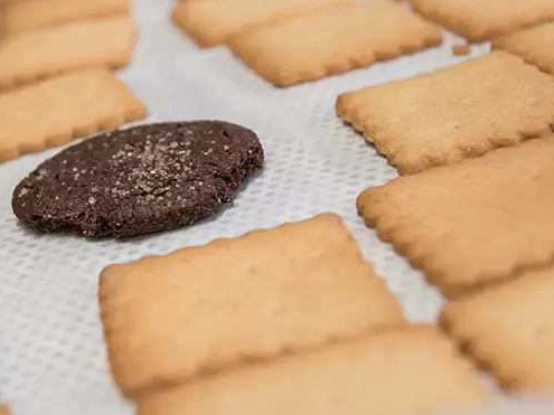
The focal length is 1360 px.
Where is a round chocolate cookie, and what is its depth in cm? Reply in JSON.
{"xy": [140, 179], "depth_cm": 36.5}
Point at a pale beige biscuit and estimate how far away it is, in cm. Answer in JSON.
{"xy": [238, 303], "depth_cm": 32.0}
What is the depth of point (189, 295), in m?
0.324
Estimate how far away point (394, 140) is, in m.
0.368
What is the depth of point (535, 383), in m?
0.288
